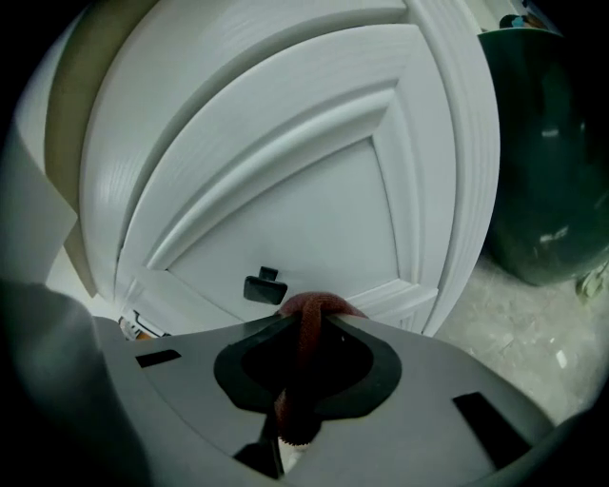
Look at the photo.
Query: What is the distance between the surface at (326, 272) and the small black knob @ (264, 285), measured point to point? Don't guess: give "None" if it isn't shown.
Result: About 4.9 cm
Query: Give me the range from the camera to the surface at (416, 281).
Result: About 11.4 cm
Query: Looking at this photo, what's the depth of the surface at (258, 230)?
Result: About 8.2 cm
